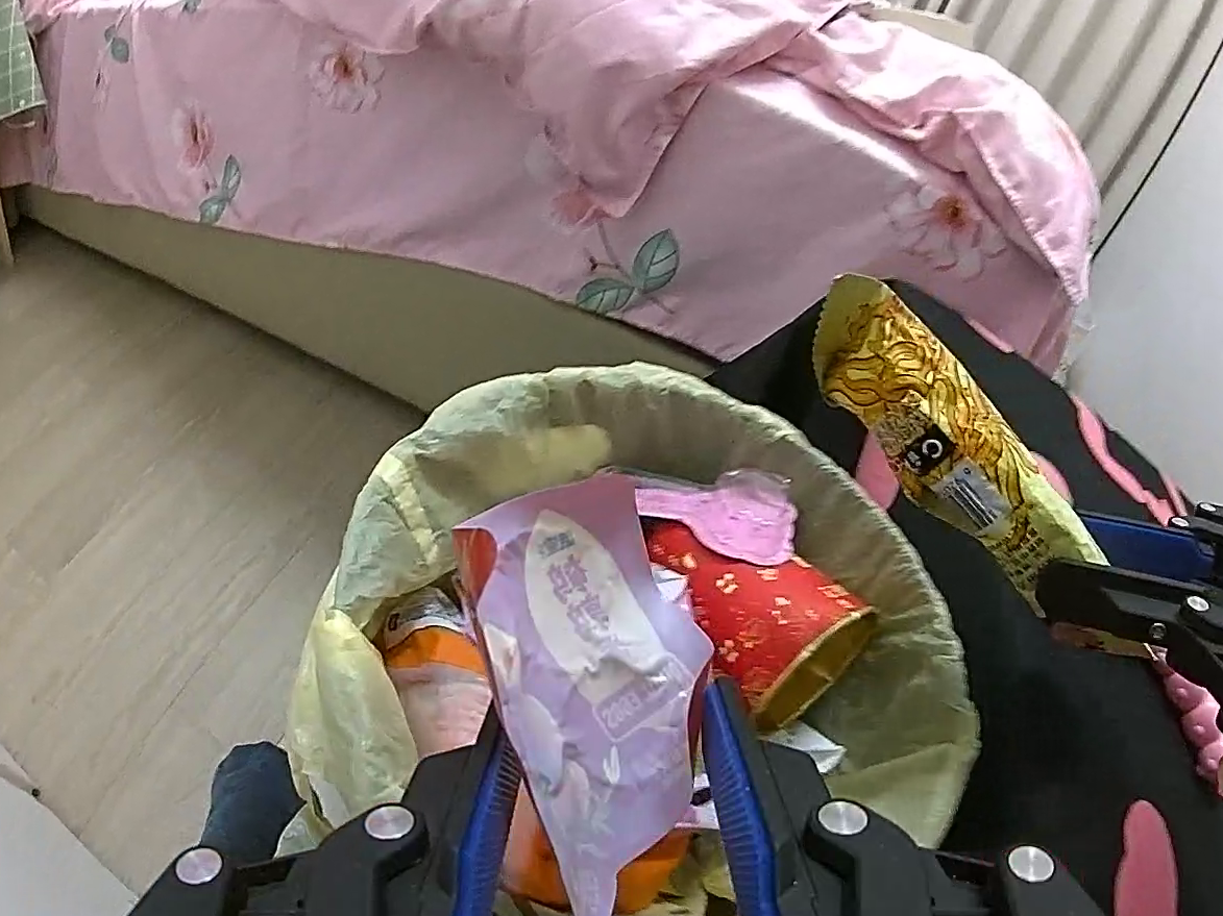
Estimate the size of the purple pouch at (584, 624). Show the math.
Actual size ≈ 7.3 cm
Endpoints: (536, 492), (662, 836)
Size in pixels = √((662 - 536)² + (836 - 492)²) = 366 px
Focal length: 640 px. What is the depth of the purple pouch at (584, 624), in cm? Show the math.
Distance from the camera = focal length · actual size / size in pixels = 640 · 7.3 / 366 = 12.8 cm
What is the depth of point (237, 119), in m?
0.571
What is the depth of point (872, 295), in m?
0.141
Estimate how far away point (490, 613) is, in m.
0.109
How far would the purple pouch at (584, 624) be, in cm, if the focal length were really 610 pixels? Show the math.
Distance from the camera = focal length · actual size / size in pixels = 610 · 7.3 / 366 = 12.2 cm
